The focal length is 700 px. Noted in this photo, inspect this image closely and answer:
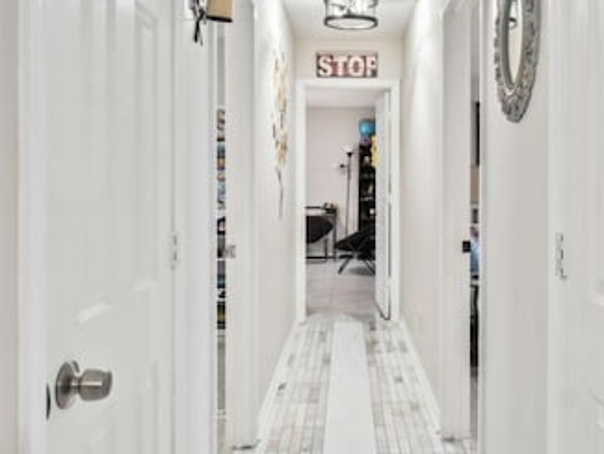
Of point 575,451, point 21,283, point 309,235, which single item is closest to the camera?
point 21,283

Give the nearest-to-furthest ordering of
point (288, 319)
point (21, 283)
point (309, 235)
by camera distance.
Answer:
point (21, 283) → point (288, 319) → point (309, 235)

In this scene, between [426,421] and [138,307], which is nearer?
[138,307]

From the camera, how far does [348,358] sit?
16.7 feet

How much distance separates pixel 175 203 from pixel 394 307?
14.9 ft

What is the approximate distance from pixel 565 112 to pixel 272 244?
285 centimetres

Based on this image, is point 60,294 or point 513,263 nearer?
point 60,294

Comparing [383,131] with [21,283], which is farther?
[383,131]

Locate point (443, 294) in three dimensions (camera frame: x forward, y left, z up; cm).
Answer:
(355, -73, -35)

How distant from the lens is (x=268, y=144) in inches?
158

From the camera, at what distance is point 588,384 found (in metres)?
1.36

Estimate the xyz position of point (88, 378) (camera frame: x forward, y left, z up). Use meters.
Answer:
(1.20, 0.34, -0.25)

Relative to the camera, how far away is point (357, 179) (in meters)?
11.6

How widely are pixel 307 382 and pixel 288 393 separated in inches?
10.0

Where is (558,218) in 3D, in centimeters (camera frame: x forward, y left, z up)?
(152, -58, 2)

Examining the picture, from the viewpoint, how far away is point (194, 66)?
6.81 feet

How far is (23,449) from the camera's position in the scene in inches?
38.6

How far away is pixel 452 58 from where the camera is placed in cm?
355

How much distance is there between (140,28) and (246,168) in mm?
1826

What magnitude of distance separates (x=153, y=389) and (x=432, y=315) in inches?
101

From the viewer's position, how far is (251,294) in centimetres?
341

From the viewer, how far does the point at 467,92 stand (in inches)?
138

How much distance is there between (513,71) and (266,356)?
98.7 inches
